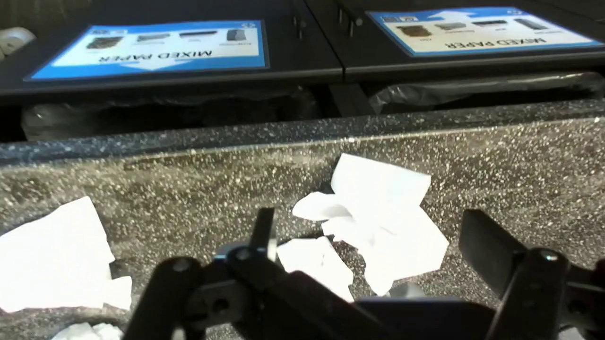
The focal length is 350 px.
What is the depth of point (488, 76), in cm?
43.6
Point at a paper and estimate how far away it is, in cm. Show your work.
Pixel: (387, 226)
Endpoints: (335, 170), (438, 268)
Span in pixels = sqrt((438 - 335)^2 + (268 - 170)^2) = 142 px
Physical span ≈ 11.2 cm
Distance = focal length * physical span / span in pixels = 350 * 11.2 / 142 = 27.6 cm
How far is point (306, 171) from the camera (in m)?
0.30
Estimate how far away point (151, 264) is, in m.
0.34
